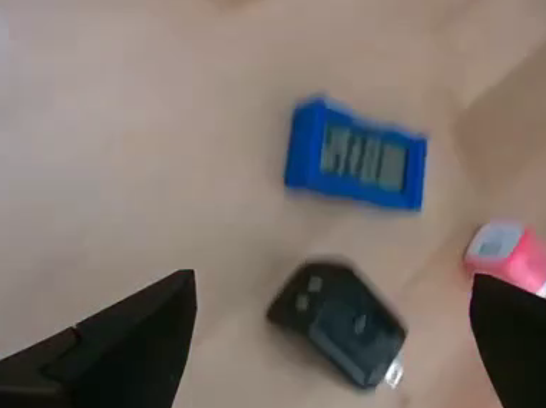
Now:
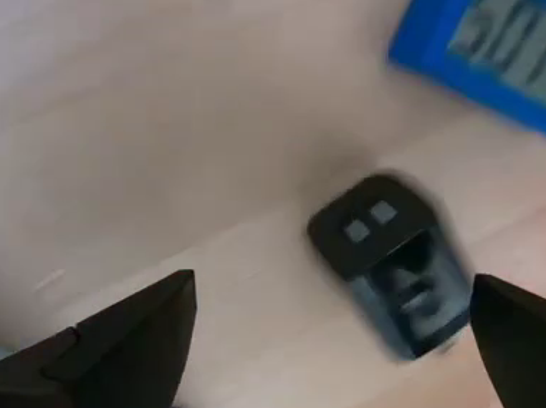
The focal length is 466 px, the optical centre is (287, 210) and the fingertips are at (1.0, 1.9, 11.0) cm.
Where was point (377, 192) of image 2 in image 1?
[309, 272]
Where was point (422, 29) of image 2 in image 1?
[301, 162]
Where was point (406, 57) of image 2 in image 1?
[297, 181]
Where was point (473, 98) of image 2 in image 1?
[347, 195]
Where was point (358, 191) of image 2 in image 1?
[297, 276]
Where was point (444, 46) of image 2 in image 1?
[318, 168]
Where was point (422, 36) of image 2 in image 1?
[302, 166]
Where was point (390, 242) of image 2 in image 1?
[326, 300]
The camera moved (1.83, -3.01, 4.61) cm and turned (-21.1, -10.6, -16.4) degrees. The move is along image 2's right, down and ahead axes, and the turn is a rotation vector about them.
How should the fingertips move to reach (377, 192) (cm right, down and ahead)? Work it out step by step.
Match in image 1: (309, 272)
Lens distortion: small
Corrected for the turn = (309, 272) rotated by (21.1, 10.6, 16.4) degrees = (404, 116)
Shift in y = 116 - 192 = -76 px
Pixels from centre = 116 - 210 = -94 px
Depth = (focal length × move down - pixels from centre × move ahead) / shift = (466 × (-3.01) - (-94) × 4.61) / (-76) = (-1402.66 - (-433.34)) / (-76) = -969.32 / (-76) = 12.8 cm
Right of the camera = (x - centre x) × depth / focal length = (377 - 287) × 12.8 / 466 = 2.5 cm
Down from the camera = (y - centre y) × depth / focal length = (192 - 210) × 12.8 / 466 = -0.5 cm
From the fingertips = (right, down, depth) - fingertips = (2.5, -0.5, 12.8) - (1.0, 1.9, 11.0) = (1.5, -2.4, 1.8) cm
Is that point where the fingertips would close? no
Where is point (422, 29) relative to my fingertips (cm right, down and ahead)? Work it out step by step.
Match in image 1: (301, 162)
Lens distortion: small
Corrected for the turn = (301, 162) rotated by (21.1, 10.6, 16.4) degrees = (437, -9)
Shift in y = -9 - 29 = -38 px
Pixels from centre = -9 - 210 = -219 px
Depth = (focal length × move down - pixels from centre × move ahead) / shift = (466 × (-3.01) - (-219) × 4.61) / (-38) = (-1402.66 - (-1009.59)) / (-38) = -393.07 / (-38) = 10.3 cm
Right of the camera = (x - centre x) × depth / focal length = (422 - 287) × 10.3 / 466 = 3.0 cm
Down from the camera = (y - centre y) × depth / focal length = (29 - 210) × 10.3 / 466 = -4.0 cm
From the fingertips = (right, down, depth) - fingertips = (3.0, -4.0, 10.3) - (1.0, 1.9, 11.0) = (2.0, -5.9, -0.7) cm
Is that point where the fingertips would close? no
